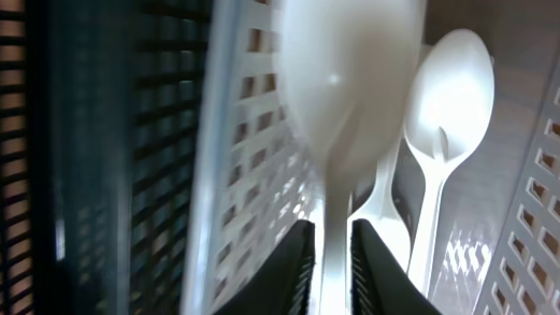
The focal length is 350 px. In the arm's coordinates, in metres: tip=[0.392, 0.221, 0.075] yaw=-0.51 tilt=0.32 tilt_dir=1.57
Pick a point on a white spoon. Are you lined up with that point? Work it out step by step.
White spoon: at (453, 90)
Where the gripper would land: (357, 164)
Gap right in the picture ≈ 0.041 m
Gap up in the picture ≈ 0.040 m
Picture right, in the arm's axes = (cos(yaw), sin(yaw)) = (cos(-0.51), sin(-0.51)) = (0.873, -0.488)
Picture up, in the arm's axes = (-sin(yaw), cos(yaw)) = (0.488, 0.873)
Move = gap right · picture right + gap up · picture up = 0.041 · (0.873, -0.488) + 0.040 · (0.488, 0.873) = (0.055, 0.015) m
Target = tip + move = (0.392, 0.221) + (0.055, 0.015) = (0.447, 0.236) m
Length of the move = √(0.055² + 0.015²) = 0.057 m
Lined up (within 0.02 m)? 0.057 ≥ 0.02, so no
